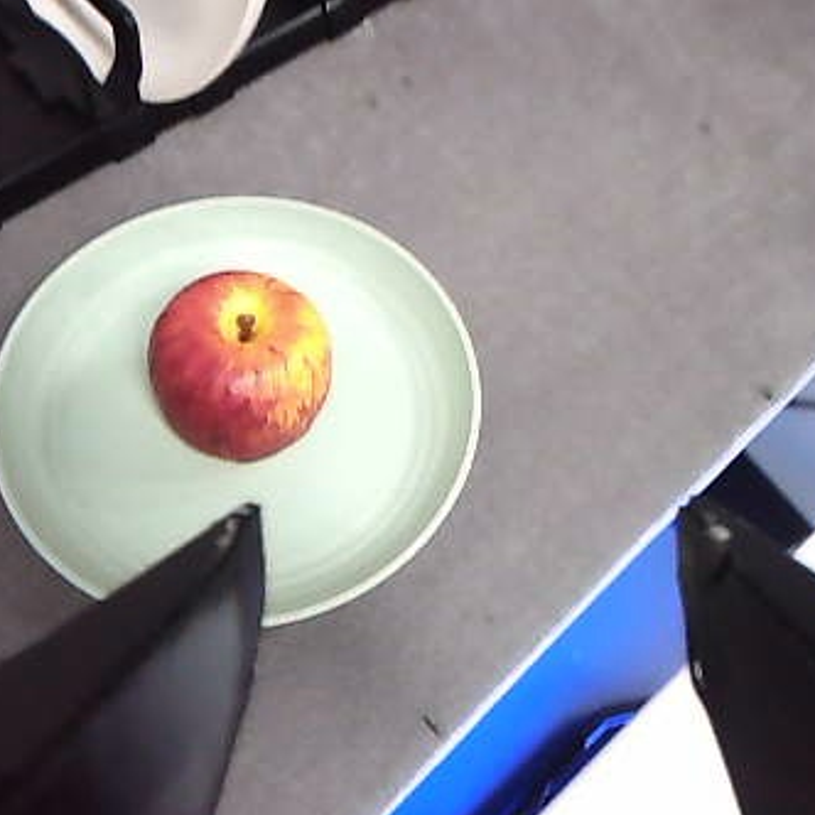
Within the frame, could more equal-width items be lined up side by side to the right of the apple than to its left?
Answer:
Yes
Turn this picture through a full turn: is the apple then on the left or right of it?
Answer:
Left
